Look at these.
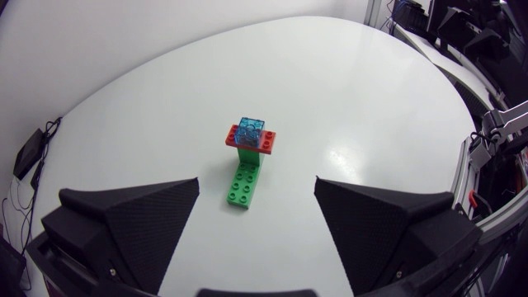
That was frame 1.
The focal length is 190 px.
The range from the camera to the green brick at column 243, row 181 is 26.3 centimeters.
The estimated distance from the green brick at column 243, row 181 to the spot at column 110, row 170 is 28.5 centimeters.
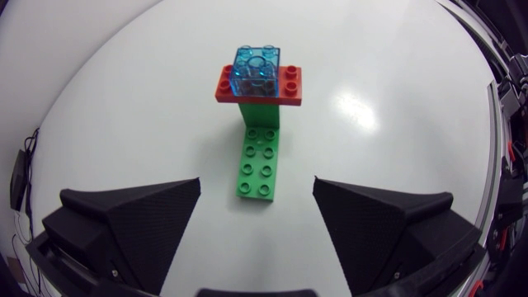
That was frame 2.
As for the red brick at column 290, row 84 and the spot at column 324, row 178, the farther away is the spot at column 324, row 178.
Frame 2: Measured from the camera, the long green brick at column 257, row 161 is 16.0 centimeters away.
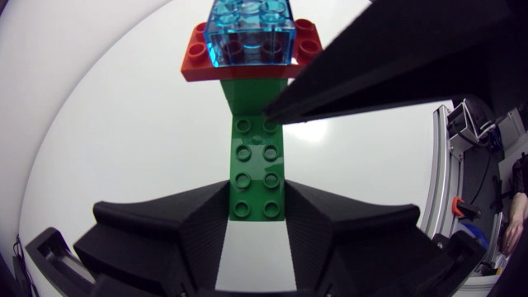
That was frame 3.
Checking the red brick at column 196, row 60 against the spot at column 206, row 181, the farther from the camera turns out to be the spot at column 206, row 181.
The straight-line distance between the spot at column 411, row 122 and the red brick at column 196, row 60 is 38.5 centimeters.
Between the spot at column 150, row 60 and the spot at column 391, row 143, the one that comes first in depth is the spot at column 391, row 143.
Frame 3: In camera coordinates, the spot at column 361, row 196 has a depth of 22.4 centimeters.
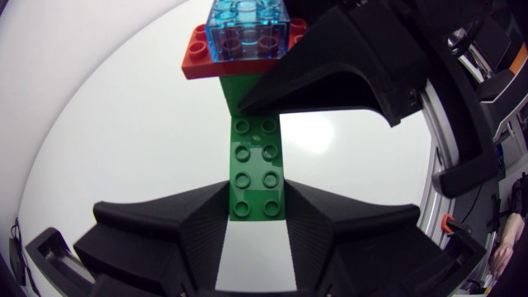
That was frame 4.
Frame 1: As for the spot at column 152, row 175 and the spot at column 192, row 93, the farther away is the spot at column 192, row 93.
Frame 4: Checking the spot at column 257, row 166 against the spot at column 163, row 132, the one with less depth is the spot at column 257, row 166.
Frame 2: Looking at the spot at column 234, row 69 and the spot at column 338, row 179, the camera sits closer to the spot at column 234, row 69.
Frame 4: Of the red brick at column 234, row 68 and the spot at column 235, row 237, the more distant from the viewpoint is the spot at column 235, row 237.
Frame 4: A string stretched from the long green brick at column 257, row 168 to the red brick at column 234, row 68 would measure 5.6 centimeters.
